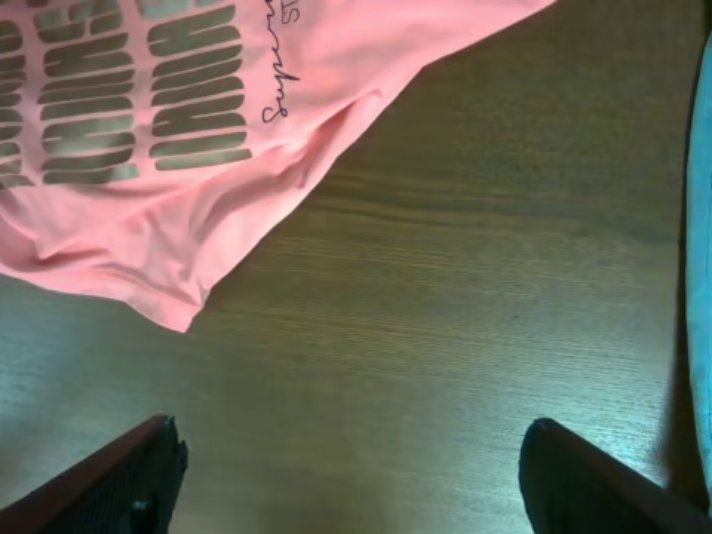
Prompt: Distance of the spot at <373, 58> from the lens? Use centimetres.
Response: roughly 27.9 centimetres

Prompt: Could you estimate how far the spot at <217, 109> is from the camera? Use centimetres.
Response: roughly 29.1 centimetres

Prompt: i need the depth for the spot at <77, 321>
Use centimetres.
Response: roughly 34.7 centimetres

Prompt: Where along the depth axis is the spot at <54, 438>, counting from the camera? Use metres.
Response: roughly 0.365 metres

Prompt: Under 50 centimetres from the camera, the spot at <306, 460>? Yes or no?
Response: yes

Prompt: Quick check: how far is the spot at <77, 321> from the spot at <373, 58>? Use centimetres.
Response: roughly 27.5 centimetres

